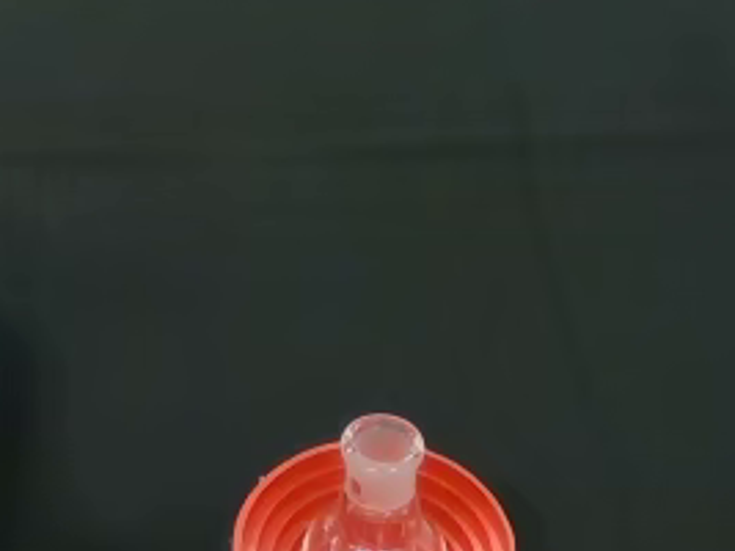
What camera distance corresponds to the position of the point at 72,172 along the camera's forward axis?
2.549ft

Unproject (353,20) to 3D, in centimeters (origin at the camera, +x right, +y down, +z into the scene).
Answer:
(-0.7, -13.5, 88.2)

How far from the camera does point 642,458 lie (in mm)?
666

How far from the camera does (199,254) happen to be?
740mm

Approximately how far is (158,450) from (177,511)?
31 millimetres

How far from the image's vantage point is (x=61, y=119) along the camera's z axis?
0.806 meters

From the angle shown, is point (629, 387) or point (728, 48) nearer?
point (629, 387)

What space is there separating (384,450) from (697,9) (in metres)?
0.452

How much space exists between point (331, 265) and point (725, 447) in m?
0.183

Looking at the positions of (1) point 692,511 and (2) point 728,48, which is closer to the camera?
(1) point 692,511

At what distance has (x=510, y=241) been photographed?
0.757 metres

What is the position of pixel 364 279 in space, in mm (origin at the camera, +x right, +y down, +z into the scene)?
(-1, 2, 733)

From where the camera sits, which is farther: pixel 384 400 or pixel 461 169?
pixel 461 169

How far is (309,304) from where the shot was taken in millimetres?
720

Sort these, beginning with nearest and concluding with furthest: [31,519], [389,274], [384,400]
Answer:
[31,519] → [384,400] → [389,274]

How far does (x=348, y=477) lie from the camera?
0.541m

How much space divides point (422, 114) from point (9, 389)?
26.0cm

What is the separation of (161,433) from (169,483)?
0.082 feet

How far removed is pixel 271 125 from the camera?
0.810m

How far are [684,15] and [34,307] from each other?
1.286 ft

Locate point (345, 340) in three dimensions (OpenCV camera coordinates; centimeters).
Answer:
(-0.9, 2.7, 70.4)

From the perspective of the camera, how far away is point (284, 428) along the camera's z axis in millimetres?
666

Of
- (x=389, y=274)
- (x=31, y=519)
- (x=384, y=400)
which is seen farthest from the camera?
(x=389, y=274)
